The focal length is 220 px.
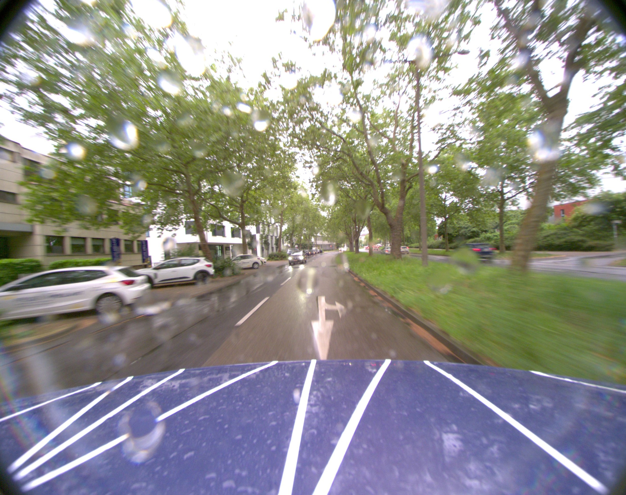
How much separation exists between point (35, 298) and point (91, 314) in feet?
4.01

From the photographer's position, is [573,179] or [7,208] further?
[573,179]

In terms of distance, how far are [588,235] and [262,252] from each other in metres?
55.4

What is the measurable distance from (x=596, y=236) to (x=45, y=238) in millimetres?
45538

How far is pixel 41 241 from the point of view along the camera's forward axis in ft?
49.9

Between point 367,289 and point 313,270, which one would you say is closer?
point 367,289

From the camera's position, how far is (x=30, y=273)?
38.9 feet

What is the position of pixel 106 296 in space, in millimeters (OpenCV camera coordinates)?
(-6045, 1359, 6384)

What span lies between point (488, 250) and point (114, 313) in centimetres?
2365

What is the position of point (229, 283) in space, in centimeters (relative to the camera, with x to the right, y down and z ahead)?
(-498, 195, 1291)

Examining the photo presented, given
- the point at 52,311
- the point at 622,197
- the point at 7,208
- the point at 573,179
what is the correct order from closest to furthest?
the point at 52,311, the point at 7,208, the point at 573,179, the point at 622,197

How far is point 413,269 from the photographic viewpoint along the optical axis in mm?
11109

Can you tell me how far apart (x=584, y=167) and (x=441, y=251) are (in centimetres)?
1601

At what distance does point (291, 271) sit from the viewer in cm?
1739

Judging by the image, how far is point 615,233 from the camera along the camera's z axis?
60.4ft

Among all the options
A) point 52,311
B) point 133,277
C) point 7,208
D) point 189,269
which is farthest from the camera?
point 7,208

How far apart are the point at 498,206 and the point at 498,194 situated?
8.06ft

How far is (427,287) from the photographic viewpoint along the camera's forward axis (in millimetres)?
6832

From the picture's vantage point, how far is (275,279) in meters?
13.2

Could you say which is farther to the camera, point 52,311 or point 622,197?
point 622,197

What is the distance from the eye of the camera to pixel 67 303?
239 inches

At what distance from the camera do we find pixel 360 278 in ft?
34.7

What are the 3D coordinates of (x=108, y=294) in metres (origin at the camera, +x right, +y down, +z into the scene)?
(-5.99, 1.30, 6.41)
